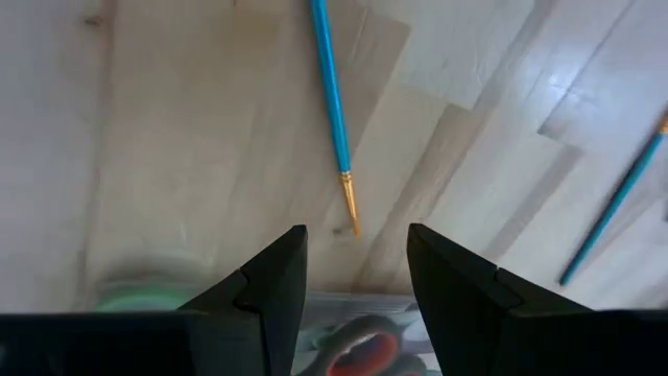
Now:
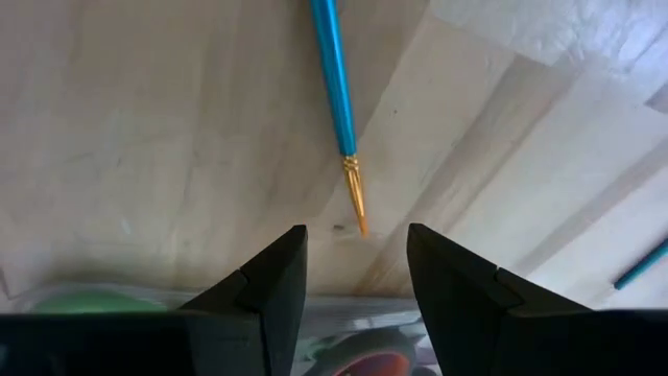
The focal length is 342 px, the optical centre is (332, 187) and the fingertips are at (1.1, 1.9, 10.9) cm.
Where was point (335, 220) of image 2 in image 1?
[334, 225]
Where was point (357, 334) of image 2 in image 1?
[353, 322]
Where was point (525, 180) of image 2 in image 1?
[467, 191]
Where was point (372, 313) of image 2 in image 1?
[366, 307]
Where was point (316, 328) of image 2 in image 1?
[319, 318]
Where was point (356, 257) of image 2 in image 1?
[351, 257]
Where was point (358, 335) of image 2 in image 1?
[354, 322]
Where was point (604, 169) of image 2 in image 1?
[523, 181]
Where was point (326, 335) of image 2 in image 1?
[327, 325]
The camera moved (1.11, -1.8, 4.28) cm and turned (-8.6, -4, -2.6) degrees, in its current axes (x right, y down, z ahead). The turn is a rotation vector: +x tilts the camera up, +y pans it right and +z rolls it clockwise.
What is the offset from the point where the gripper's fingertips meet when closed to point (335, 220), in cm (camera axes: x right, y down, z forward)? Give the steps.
Same point in image 1: (334, 225)
Lens distortion: small
Without the rotation = (334, 225) rotated by (8.6, 4, 2.6) degrees = (357, 174)
Parallax in y = 174 - 220 = -46 px
Pixels from centre = 174 - 187 = -13 px
Depth = (focal length * move down - pixels from centre * move ahead) / parallax = (342 * (-1.8) - (-13) * 4.28) / (-46) = (-615.6 - (-55.64)) / (-46) = -559.96 / (-46) = 12.2 cm
Right of the camera = (x - centre x) * depth / focal length = (335 - 332) * 12.2 / 342 = 0.1 cm
Down from the camera = (y - centre y) * depth / focal length = (220 - 187) * 12.2 / 342 = 1.2 cm
From the fingertips = (right, down, depth) - fingertips = (0.1, 1.2, 12.2) - (1.1, 1.9, 10.9) = (-1.0, -0.7, 1.3) cm
Between the fingers? maybe
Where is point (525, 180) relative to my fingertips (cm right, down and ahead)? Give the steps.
Same point in image 1: (467, 191)
Lens distortion: small
Without the rotation = (467, 191) rotated by (8.6, 4, 2.6) degrees = (498, 146)
Parallax in y = 146 - 180 = -34 px
Pixels from centre = 146 - 187 = -41 px
Depth = (focal length * move down - pixels from centre * move ahead) / parallax = (342 * (-1.8) - (-41) * 4.28) / (-34) = (-615.6 - (-175.48)) / (-34) = -440.12 / (-34) = 12.9 cm
Right of the camera = (x - centre x) * depth / focal length = (525 - 332) * 12.9 / 342 = 7.3 cm
Down from the camera = (y - centre y) * depth / focal length = (180 - 187) * 12.9 / 342 = -0.3 cm
From the fingertips = (right, down, depth) - fingertips = (7.3, -0.3, 12.9) - (1.1, 1.9, 10.9) = (6.2, -2.2, 2.0) cm
Between the fingers? no
